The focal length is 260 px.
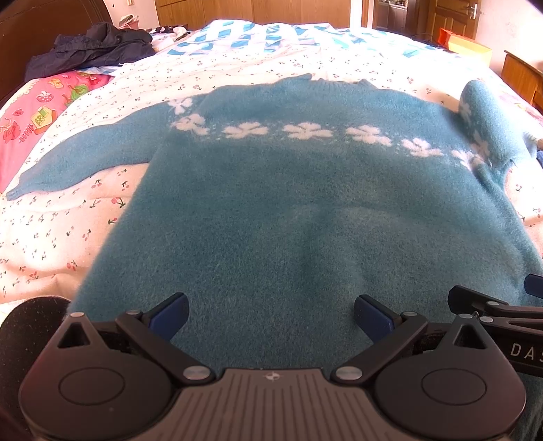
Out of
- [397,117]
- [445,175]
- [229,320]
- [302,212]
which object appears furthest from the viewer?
[397,117]

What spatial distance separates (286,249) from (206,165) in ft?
0.390

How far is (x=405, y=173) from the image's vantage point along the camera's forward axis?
0.228 meters

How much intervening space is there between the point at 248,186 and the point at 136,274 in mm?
114

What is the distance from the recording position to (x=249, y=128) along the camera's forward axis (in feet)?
0.932

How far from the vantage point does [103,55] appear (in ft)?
1.794

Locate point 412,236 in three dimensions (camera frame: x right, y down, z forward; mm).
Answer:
(109, 11, 179)

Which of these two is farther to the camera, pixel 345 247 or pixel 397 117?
pixel 397 117

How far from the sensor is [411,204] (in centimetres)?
20.3

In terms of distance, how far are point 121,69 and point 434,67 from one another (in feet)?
2.848

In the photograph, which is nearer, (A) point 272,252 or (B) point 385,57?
(A) point 272,252

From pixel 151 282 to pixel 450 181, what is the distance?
286mm

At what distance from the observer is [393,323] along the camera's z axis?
3.39 inches

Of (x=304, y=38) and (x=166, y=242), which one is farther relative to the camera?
(x=304, y=38)

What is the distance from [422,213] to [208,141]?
0.224 metres

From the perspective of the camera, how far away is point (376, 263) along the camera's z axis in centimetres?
16.5

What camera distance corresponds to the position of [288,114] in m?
0.301

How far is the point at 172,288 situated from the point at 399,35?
1389mm

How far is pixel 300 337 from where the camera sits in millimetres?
137

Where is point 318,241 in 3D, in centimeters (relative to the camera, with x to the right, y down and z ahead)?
(3.3, 1.4, 17.7)

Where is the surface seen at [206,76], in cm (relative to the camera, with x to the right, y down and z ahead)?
(-12.3, -27.6, 42.7)

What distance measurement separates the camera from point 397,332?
7.2 centimetres

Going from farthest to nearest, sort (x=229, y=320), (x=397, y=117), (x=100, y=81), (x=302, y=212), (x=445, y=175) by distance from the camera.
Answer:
1. (x=100, y=81)
2. (x=397, y=117)
3. (x=445, y=175)
4. (x=302, y=212)
5. (x=229, y=320)
